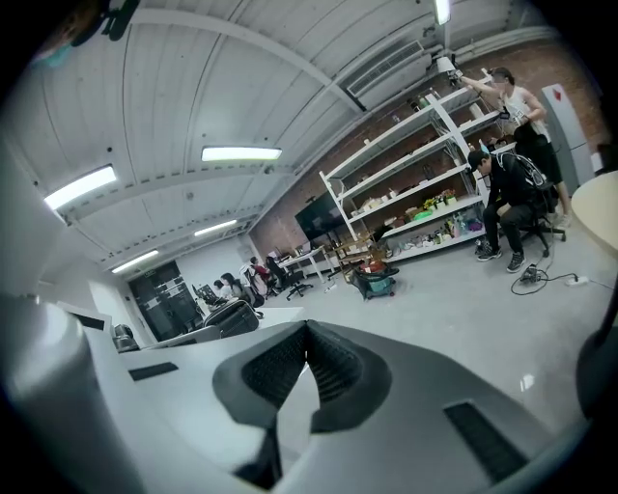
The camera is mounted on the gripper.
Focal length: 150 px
> Is point x=370, y=168 nearer to the point the photo was taken from than point x=255, y=186?
yes
> From where the camera is, is point x=387, y=265 the more distant one compared to point x=229, y=168?
no
> point x=208, y=310 or point x=364, y=158 nearer to camera
point x=208, y=310
> Please estimate how far point x=208, y=310 lies from point x=350, y=198. Report lengths in meters.
3.02 metres
> Camera-to-point x=350, y=198 range (meters)?
2.66 metres
